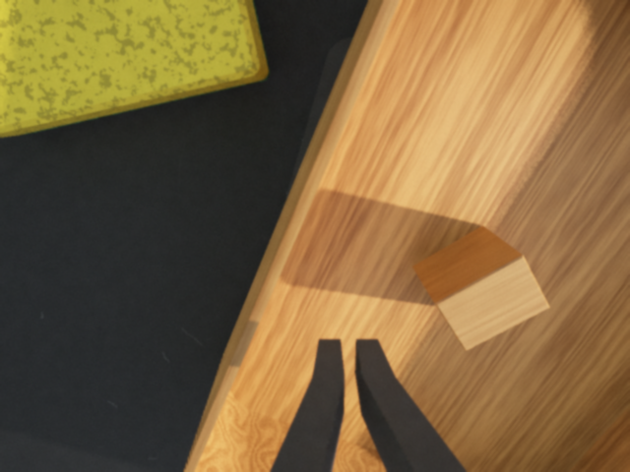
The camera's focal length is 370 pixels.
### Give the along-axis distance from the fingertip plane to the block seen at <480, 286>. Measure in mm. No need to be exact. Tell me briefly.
About 32 mm along the axis.

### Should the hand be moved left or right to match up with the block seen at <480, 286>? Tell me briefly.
Right, I think.

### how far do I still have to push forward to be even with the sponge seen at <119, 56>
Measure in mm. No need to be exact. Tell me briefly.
Something like 32 mm.

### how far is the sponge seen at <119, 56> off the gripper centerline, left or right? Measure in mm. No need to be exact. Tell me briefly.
Something like 74 mm left.

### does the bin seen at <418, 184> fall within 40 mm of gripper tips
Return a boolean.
False

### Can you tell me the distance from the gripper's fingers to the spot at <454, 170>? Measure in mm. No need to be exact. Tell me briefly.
98 mm.

